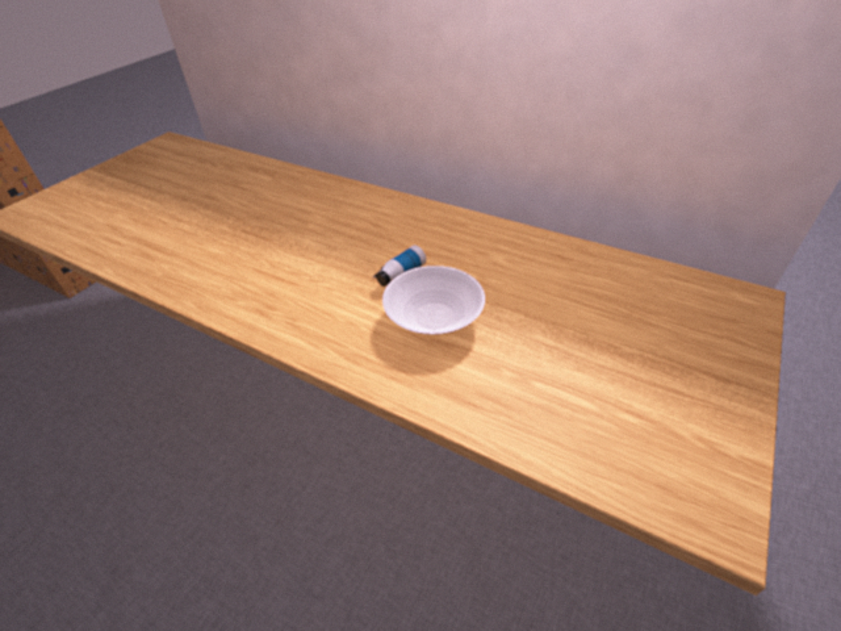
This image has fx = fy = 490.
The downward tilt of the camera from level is 43°.
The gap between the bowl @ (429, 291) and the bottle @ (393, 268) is 3.0 cm.
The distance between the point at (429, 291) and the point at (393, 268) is 8.6 cm.
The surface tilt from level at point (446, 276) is 47°.
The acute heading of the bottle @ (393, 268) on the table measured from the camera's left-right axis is 47°.
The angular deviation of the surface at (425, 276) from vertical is 43°.
